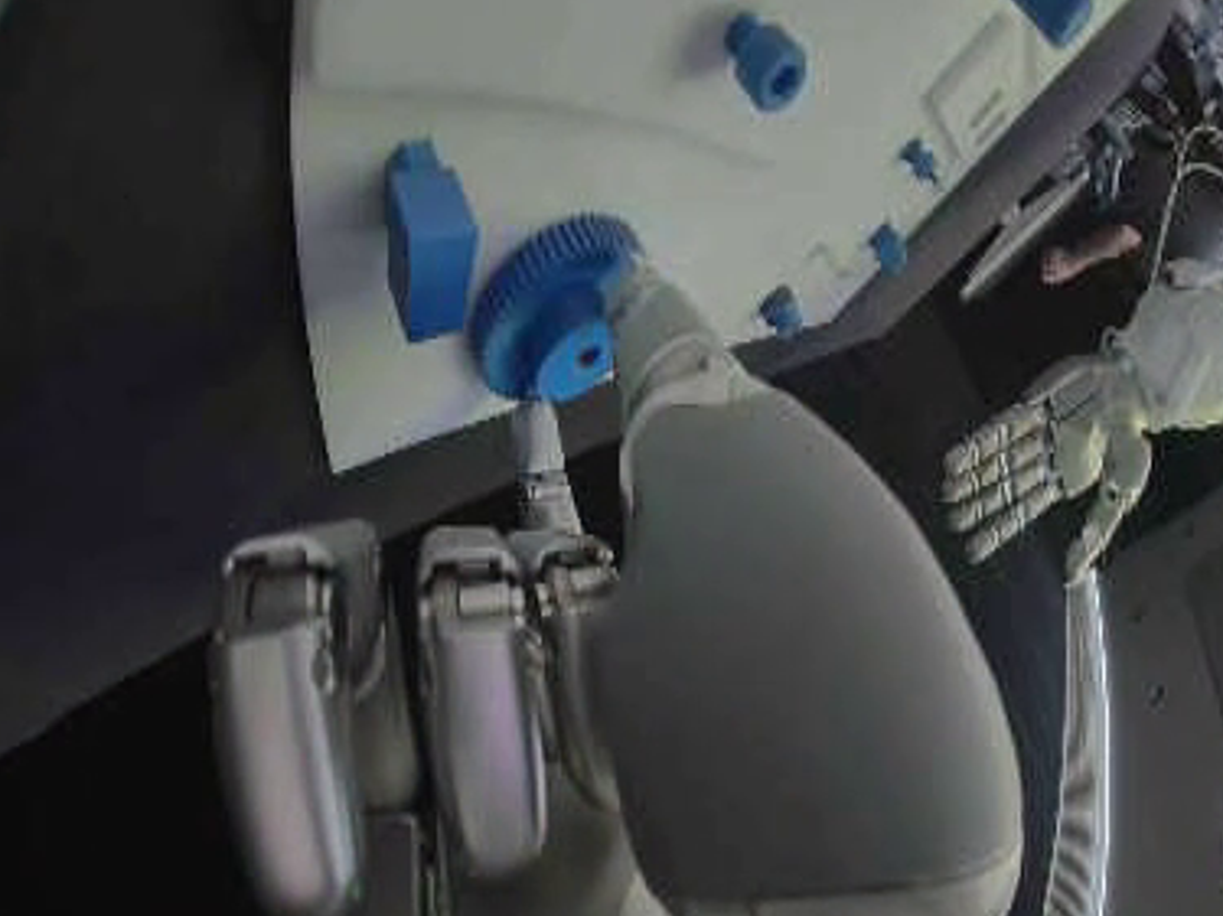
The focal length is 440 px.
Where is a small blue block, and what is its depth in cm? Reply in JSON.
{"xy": [428, 236], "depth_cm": 6.0}
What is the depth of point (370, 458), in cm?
13.7
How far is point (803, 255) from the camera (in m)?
0.22
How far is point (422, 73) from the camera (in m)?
0.05
